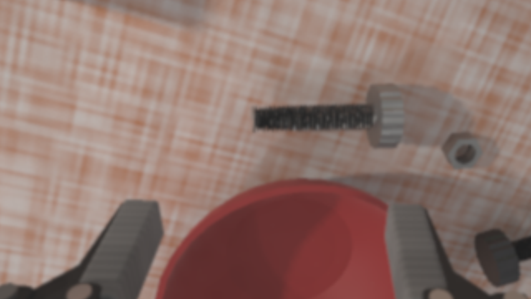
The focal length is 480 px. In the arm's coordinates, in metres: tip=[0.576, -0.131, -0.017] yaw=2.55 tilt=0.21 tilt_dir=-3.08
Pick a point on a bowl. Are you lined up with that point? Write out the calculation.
Bowl: pixel (282, 296)
Going straight down, the gripper lands at: (258, 113)
Error right in the picture ≈ 0.010 m
Error up in the picture ≈ -0.110 m
Picture right, in the arm's axes = (cos(yaw), sin(yaw)) = (cos(2.55), sin(2.55)) = (-0.830, 0.558)
Picture up, in the arm's axes = (-sin(yaw), cos(yaw)) = (-0.558, -0.830)
Move = error right × picture right + error up × picture up = 0.010 × (-0.830, 0.558) + (-0.110) × (-0.558, -0.830) = (0.053, 0.097) m
New position = tip + move = (0.576, -0.131) + (0.053, 0.097) = (0.629, -0.034) m
Length of the move = √(0.053² + 0.097²) = 0.111 m
Lined up (within 0.02 m)? 0.111 ≥ 0.02, so no
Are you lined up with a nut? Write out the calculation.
Nut: pixel (465, 158)
Going straight down, the gripper lands at: (258, 113)
Error right in the picture ≈ 0.102 m
Error up in the picture ≈ -0.034 m
Picture right, in the arm's axes = (cos(yaw), sin(yaw)) = (cos(2.55), sin(2.55)) = (-0.830, 0.558)
Picture up, in the arm's axes = (-sin(yaw), cos(yaw)) = (-0.558, -0.830)
Move = error right × picture right + error up × picture up = 0.102 × (-0.830, 0.558) + (-0.034) × (-0.558, -0.830) = (-0.066, 0.085) m
New position = tip + move = (0.576, -0.131) + (-0.066, 0.085) = (0.510, -0.046) m
Length of the move = √((-0.066)² + 0.085²) = 0.108 m
Lined up (within 0.02 m)? 0.108 ≥ 0.02, so no
